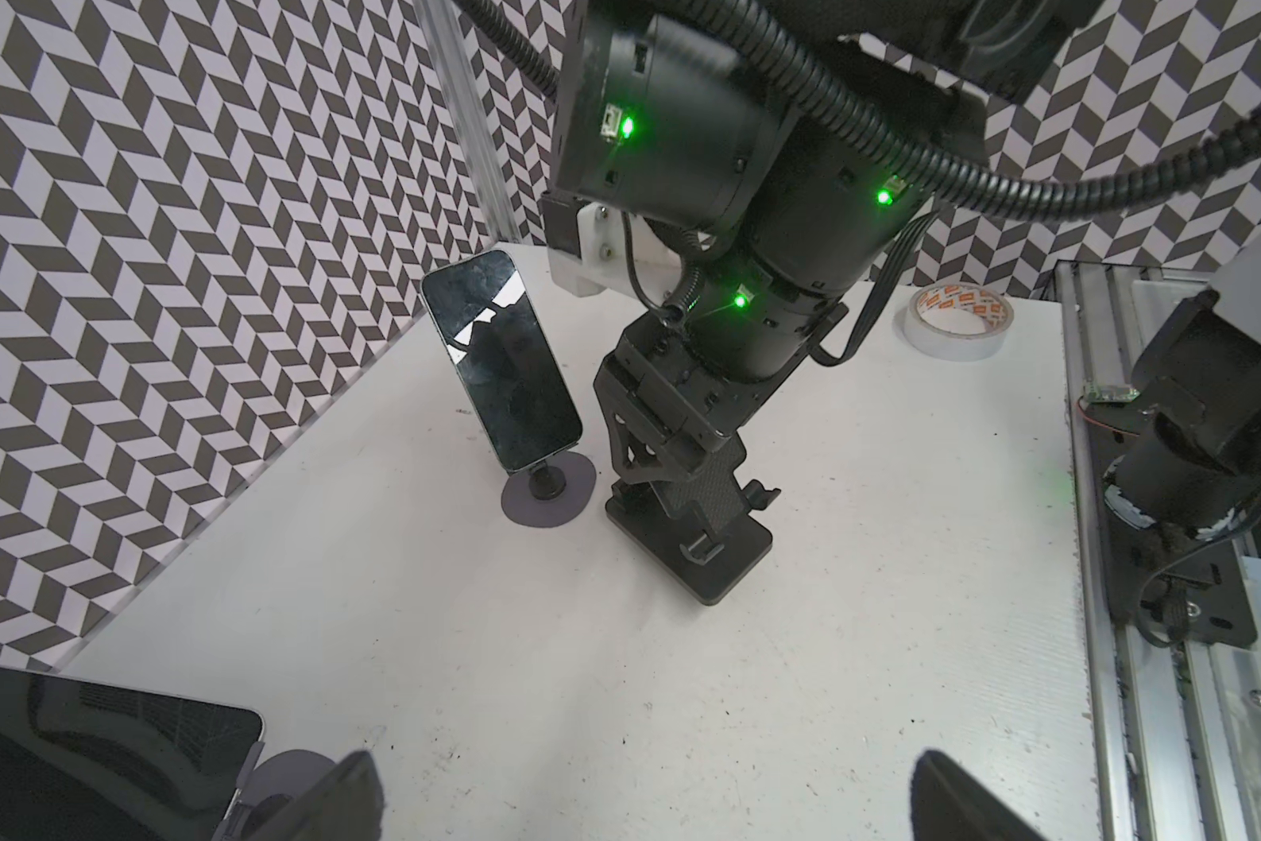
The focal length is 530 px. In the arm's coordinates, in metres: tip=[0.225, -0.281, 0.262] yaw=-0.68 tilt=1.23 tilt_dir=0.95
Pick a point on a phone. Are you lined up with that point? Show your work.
Phone: pixel (13, 760)
Going straight down, the gripper lands: below the picture
Gap right in the picture ≈ -0.317 m
Gap up in the picture ≈ 0.057 m
Picture right, in the arm's axes = (cos(yaw), sin(yaw)) = (cos(-0.68), sin(-0.68)) = (0.778, -0.629)
Picture up, in the arm's axes = (-sin(yaw), cos(yaw)) = (0.629, 0.778)
Move = gap right × picture right + gap up × picture up = -0.317 × (0.778, -0.629) + 0.057 × (0.629, 0.778) = (-0.211, 0.244) m
Target = tip + move = (0.225, -0.281) + (-0.211, 0.244) = (0.014, -0.037) m
Length of the move = √((-0.211)² + 0.244²) = 0.323 m
Lined up (within 0.02 m)? 0.323 ≥ 0.02, so no
